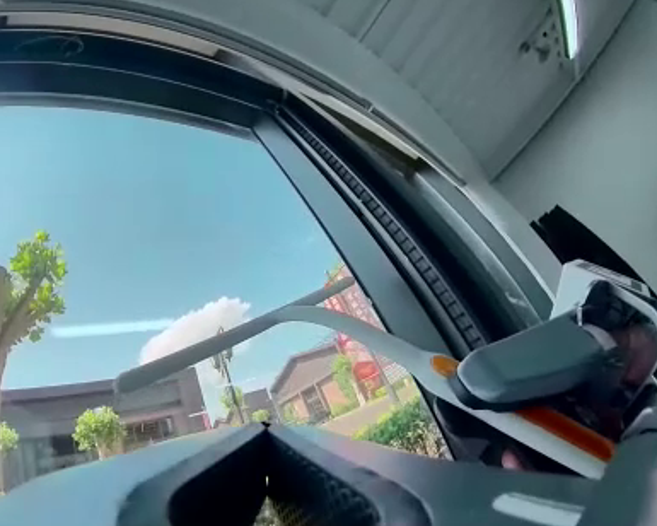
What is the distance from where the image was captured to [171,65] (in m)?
0.32

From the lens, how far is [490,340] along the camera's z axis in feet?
0.76

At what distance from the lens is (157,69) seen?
305 mm

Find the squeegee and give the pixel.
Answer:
[234,338]

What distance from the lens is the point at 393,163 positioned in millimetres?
1835
